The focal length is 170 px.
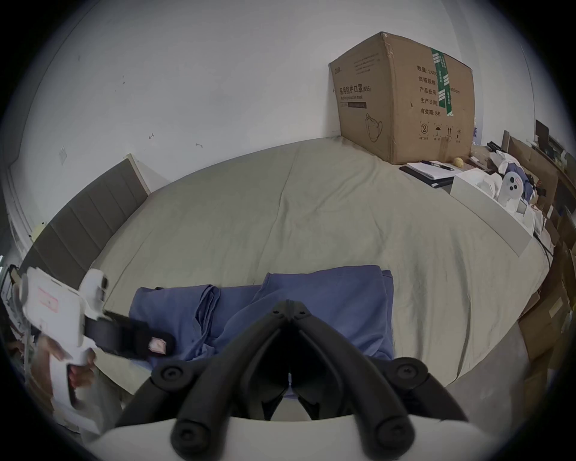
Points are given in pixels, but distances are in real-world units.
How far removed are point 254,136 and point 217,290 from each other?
3.304 ft

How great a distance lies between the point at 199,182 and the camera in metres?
0.782

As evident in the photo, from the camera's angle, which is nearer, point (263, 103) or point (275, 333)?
point (275, 333)

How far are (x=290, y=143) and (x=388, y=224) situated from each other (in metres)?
0.922

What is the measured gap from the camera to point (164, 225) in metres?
0.513

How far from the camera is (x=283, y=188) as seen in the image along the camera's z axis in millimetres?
498

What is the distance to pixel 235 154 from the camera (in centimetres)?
103.0

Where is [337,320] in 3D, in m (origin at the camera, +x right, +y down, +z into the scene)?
(0.052, 0.094, 0.159)

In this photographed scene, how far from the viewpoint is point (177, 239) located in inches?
16.66

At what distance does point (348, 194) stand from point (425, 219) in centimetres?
20.0

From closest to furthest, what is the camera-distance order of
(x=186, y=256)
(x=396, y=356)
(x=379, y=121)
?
(x=396, y=356) → (x=186, y=256) → (x=379, y=121)

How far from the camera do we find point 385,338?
0.133 metres

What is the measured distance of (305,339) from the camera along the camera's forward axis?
0.067m

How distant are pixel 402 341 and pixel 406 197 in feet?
1.119

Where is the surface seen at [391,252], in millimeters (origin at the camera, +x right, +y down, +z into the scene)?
(177, 37, 257)

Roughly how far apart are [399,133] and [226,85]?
965 mm

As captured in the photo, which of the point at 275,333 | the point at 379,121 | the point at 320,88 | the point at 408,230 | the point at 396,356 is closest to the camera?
the point at 275,333

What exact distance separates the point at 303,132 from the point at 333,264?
0.988 metres

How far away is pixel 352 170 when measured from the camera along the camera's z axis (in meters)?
0.518

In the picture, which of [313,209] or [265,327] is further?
[313,209]

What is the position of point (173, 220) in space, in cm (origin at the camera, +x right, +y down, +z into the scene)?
(-41.1, -3.7, 52.5)

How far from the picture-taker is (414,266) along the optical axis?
225 millimetres

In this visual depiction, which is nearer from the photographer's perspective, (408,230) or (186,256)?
(408,230)
